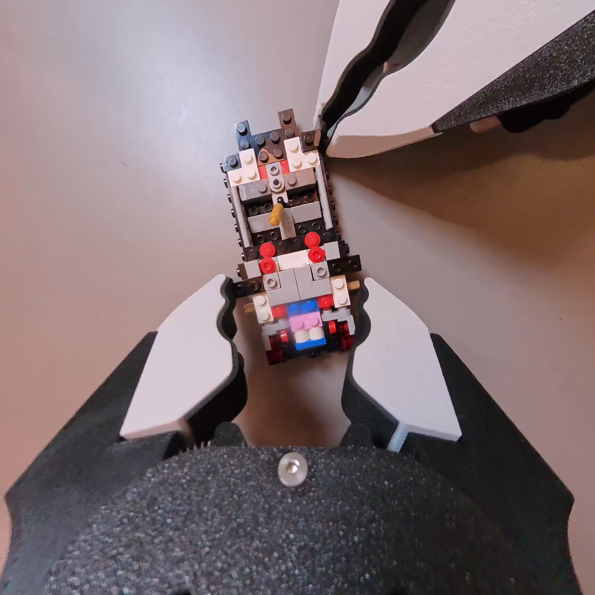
Is the yellow pin seen at (276,215) less than 29 cm from the camera? Write 1 for yes and 0 for no. 1
How much further from the lens than the surface at (471,406) is the surface at (350,266), in centimetres? A rough figure will do. Approximately 6 cm.
At what distance from the camera does the surface at (133,197) appear, in centimetres? A rough figure will do. Approximately 15 cm.
distance camera the surface at (483,81)
[centimetres] A rough figure will do. Approximately 7 cm.
